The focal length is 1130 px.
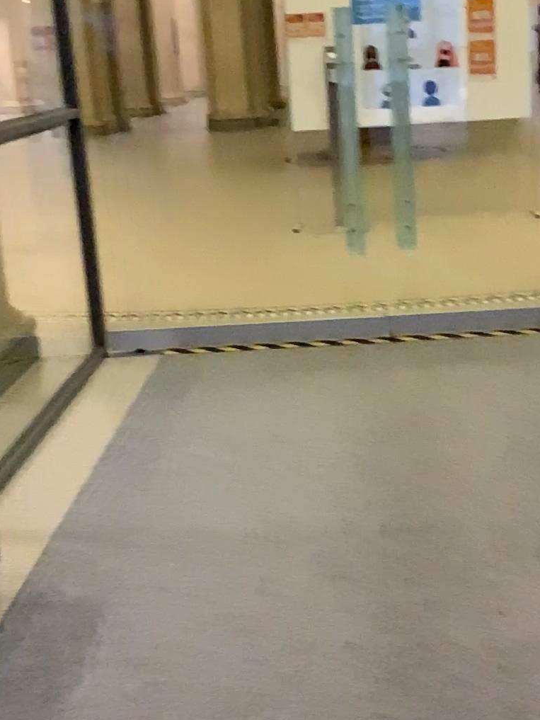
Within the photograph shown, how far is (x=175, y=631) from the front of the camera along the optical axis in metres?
2.80

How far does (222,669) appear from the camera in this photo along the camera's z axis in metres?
2.62

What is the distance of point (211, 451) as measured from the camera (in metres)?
3.99

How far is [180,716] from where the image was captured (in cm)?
246

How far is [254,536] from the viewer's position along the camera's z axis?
3.31 meters

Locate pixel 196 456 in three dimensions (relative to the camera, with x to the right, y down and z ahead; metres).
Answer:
(-0.25, 0.33, 3.95)

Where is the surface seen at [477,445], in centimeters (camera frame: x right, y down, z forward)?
(71, 29, 382)

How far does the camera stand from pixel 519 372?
451 centimetres

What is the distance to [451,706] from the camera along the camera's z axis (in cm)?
240

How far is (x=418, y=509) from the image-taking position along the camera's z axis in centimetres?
339

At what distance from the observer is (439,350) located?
15.9ft
